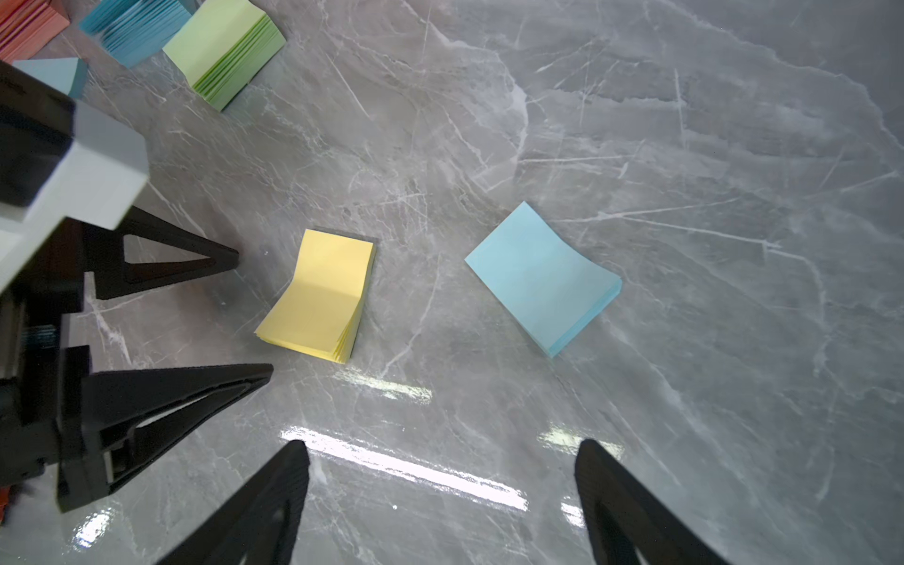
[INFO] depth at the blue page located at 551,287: 19 cm
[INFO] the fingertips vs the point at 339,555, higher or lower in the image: higher
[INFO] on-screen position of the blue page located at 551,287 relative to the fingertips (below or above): above
